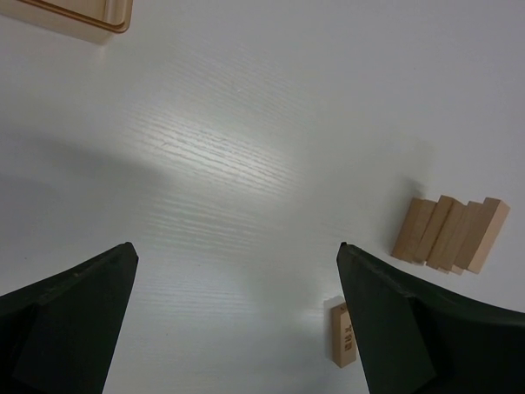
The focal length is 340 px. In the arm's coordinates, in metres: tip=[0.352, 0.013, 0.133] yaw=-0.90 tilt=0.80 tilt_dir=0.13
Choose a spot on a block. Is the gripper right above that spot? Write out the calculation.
Block: at (487, 225)
Spot straight below the gripper: (162, 203)
Offset right in the image ~ 0.295 m
Offset up in the image ~ -0.037 m
Image right, in the arm's axes = (cos(yaw), sin(yaw)) = (cos(-0.90), sin(-0.90)) = (0.622, -0.783)
Image up, in the arm's axes = (-sin(yaw), cos(yaw)) = (0.783, 0.622)
Move = offset right * image right + offset up * image up = 0.295 * (0.622, -0.783) + (-0.037) * (0.783, 0.622) = (0.155, -0.254) m
New position = tip + move = (0.352, 0.013) + (0.155, -0.254) = (0.507, -0.241) m
Distance to move = sqrt(0.155**2 + (-0.254)**2) = 0.298 m
Lined up (within 0.02 m)? 0.298 >= 0.02, so no
